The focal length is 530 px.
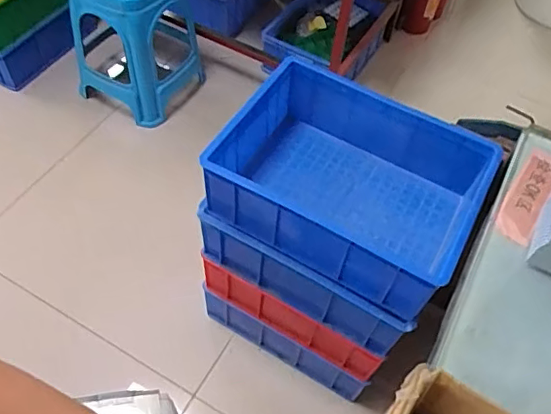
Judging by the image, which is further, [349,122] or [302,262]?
[349,122]

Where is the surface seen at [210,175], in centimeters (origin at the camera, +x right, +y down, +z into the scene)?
(-11.7, -5.7, 95.3)

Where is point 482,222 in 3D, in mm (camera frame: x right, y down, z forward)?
(332, 25, 848)

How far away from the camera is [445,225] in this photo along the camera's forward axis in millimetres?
1092

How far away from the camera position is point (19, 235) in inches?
75.78

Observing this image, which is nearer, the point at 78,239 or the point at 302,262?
the point at 302,262

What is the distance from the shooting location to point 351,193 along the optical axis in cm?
112.6

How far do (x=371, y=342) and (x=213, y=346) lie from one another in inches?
21.43

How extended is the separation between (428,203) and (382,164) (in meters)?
0.130

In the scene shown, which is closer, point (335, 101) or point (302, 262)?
point (302, 262)

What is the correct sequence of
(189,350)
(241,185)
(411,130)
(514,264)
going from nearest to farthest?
(514,264), (241,185), (411,130), (189,350)

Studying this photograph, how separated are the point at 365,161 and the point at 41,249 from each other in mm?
1323

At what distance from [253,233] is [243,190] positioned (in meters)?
0.117

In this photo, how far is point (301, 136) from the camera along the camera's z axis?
117.5 cm

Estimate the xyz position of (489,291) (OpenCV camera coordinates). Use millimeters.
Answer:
(328, 129, 810)

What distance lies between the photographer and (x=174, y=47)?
6.896ft

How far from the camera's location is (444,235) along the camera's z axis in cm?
107.3

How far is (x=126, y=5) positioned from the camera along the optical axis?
169.1 centimetres

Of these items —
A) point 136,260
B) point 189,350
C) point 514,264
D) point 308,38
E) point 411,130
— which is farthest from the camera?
point 308,38

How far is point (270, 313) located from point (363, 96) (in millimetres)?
543

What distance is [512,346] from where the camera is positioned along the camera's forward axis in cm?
78.7

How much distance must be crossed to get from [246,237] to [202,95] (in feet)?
3.579

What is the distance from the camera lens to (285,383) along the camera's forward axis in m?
1.393
